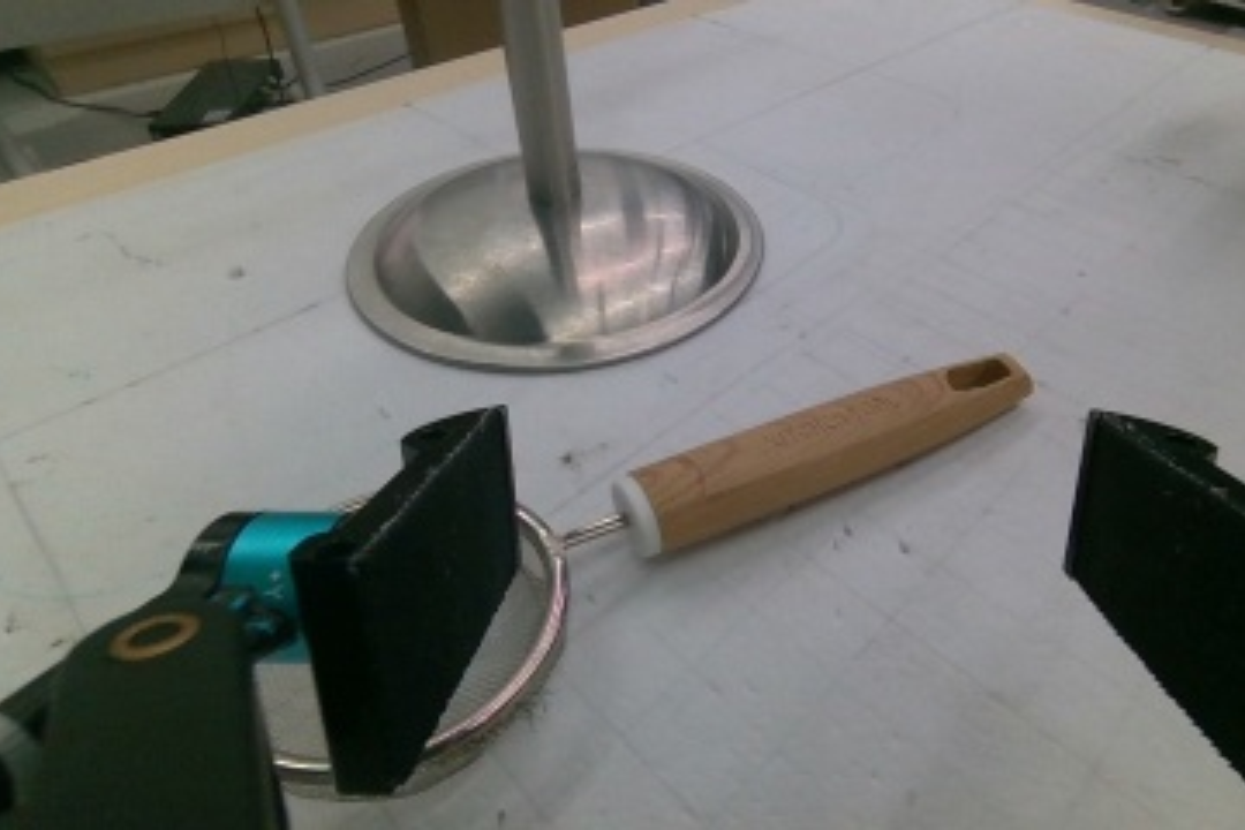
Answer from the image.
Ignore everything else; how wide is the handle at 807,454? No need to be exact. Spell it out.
two centimetres
